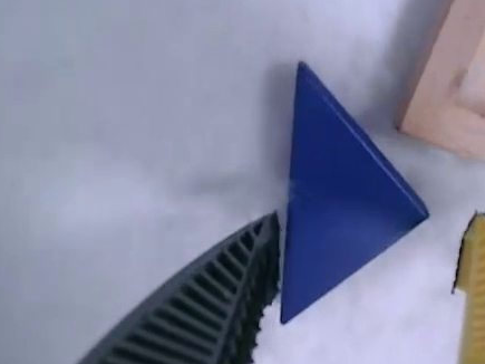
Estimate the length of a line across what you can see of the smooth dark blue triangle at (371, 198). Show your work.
True size ≈ 3.1 cm
Edge pixels: (290, 192), (421, 202)
Apparent size = √((421 - 290)² + (202 - 192)²) = 131 px
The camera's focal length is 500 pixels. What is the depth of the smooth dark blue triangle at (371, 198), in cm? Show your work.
Depth = focal length · true size / apparent size = 500 · 3.1 / 131 = 11.8 cm
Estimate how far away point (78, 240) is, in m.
0.137
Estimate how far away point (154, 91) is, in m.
0.126
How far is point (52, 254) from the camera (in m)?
0.138
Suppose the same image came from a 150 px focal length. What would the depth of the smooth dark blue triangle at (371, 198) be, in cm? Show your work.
Depth = focal length · true size / apparent size = 150 · 3.1 / 131 = 3.5 cm
